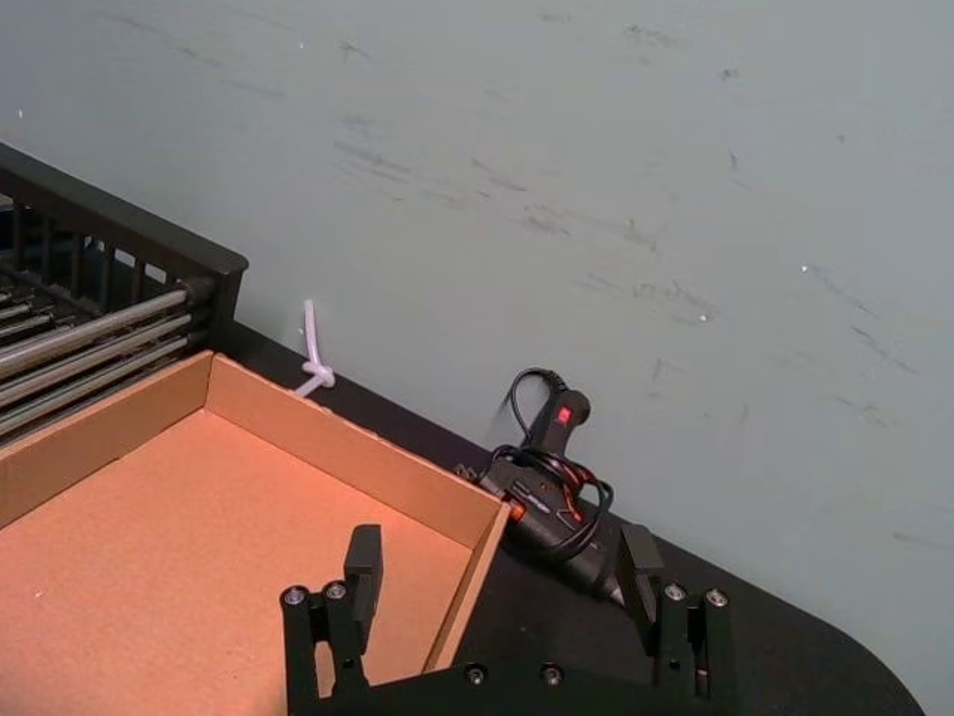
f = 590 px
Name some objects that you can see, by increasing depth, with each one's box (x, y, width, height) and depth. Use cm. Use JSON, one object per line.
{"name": "cardboard box", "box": [0, 354, 507, 362], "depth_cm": 27.3}
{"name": "black heat gun", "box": [478, 368, 145, 236], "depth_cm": 34.6}
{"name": "black metal rack", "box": [0, 143, 247, 299], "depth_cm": 38.4}
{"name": "white zip tie", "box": [295, 300, 40, 97], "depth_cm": 42.9}

